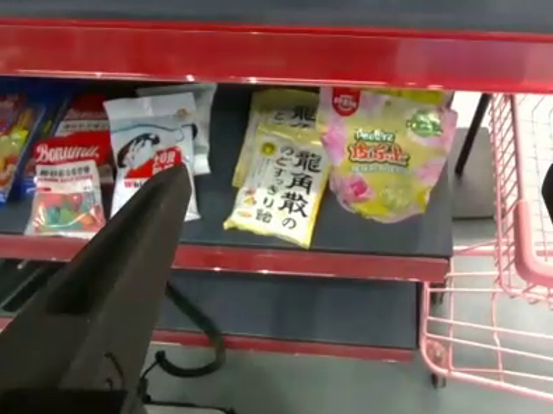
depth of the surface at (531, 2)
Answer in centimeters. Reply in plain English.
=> The distance between the lens and the surface at (531, 2) is 27.4 cm.
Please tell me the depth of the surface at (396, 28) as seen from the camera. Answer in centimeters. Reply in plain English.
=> The surface at (396, 28) is at a depth of 28.4 cm.
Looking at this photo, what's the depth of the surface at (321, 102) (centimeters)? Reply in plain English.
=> From where the picture was taken, the surface at (321, 102) is about 56.8 cm away.
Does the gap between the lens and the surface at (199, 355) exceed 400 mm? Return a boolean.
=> True
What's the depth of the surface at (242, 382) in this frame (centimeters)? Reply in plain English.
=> The distance between the lens and the surface at (242, 382) is 108.5 cm.
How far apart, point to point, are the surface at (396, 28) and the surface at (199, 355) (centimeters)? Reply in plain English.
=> The distance of the surface at (396, 28) from the surface at (199, 355) is about 97.3 cm.
